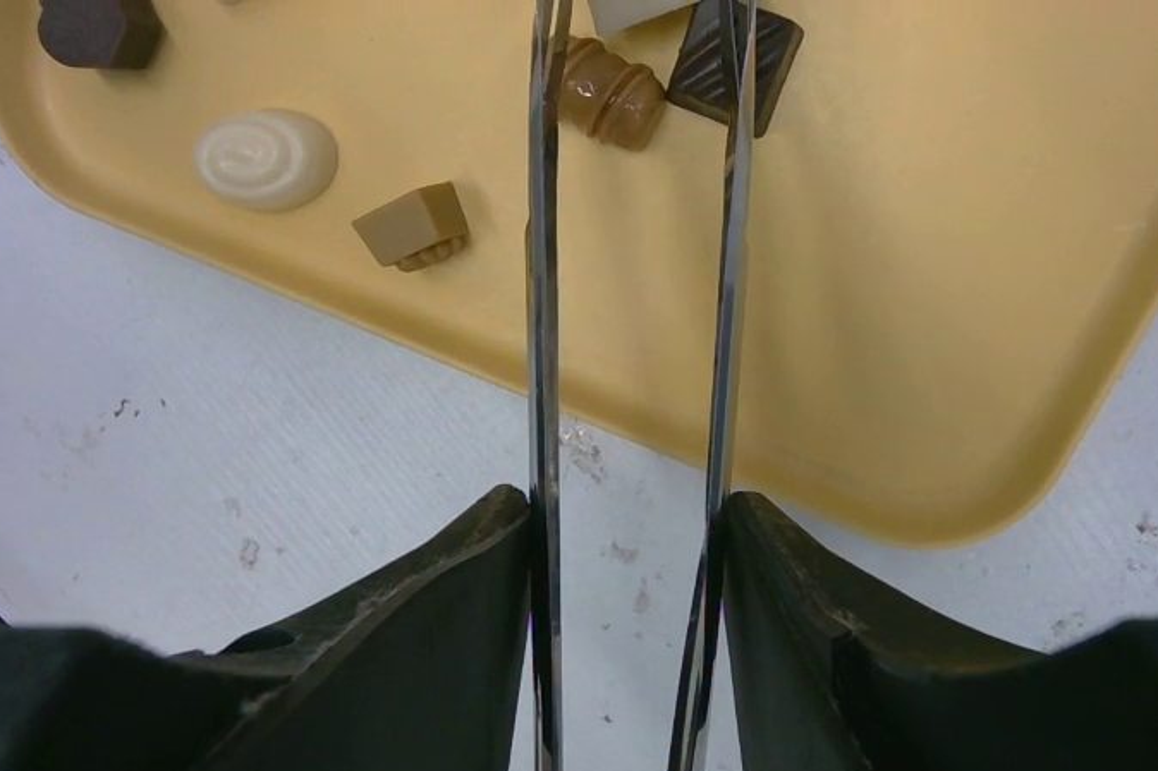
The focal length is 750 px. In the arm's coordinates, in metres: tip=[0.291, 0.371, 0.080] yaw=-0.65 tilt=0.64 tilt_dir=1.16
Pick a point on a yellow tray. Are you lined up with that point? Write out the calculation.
Yellow tray: at (1007, 145)
Where the gripper would land if lowered vertically: (666, 424)
Offset right in the image: about 0.082 m
Offset up in the image: about 0.072 m
Image right, in the arm's axes = (cos(yaw), sin(yaw)) = (cos(-0.65), sin(-0.65)) = (0.796, -0.605)
Image up, in the arm's axes = (-sin(yaw), cos(yaw)) = (0.605, 0.796)
Move = offset right * image right + offset up * image up = 0.082 * (0.796, -0.605) + 0.072 * (0.605, 0.796) = (0.109, 0.008) m
New position = tip + move = (0.291, 0.371) + (0.109, 0.008) = (0.400, 0.379) m
Length of the move = sqrt(0.109^2 + 0.008^2) = 0.109 m
Lined up (within 0.02 m)? 0.109 >= 0.02, so no
